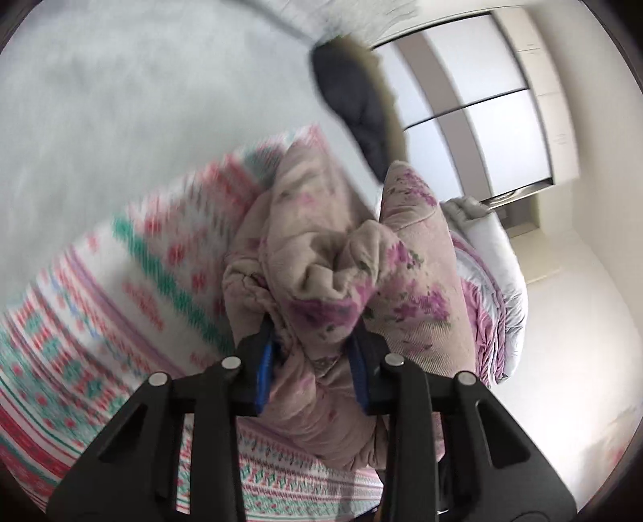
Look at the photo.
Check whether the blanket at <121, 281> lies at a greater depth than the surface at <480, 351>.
no

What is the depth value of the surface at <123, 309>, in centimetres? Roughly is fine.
10 centimetres

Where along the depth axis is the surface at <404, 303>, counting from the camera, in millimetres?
130 millimetres

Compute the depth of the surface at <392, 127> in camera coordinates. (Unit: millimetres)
712 millimetres

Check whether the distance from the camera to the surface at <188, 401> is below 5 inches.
yes

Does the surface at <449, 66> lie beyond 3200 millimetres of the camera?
no

